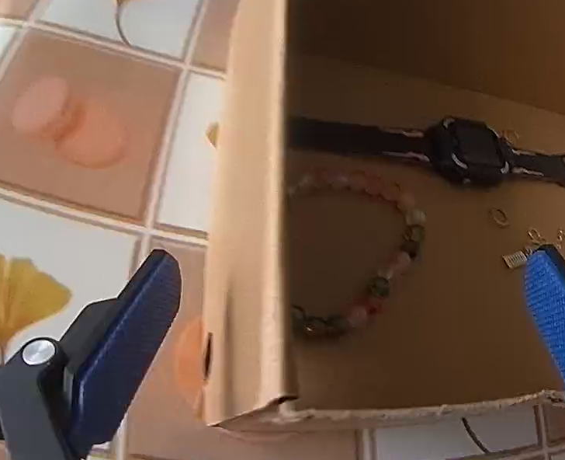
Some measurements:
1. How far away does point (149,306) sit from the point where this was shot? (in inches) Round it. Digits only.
4
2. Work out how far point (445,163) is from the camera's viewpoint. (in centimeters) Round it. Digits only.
25
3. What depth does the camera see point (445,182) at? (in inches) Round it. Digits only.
10
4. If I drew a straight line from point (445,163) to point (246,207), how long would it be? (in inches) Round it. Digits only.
7
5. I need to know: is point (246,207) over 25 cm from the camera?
nope
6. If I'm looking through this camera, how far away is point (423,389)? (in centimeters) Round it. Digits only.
20
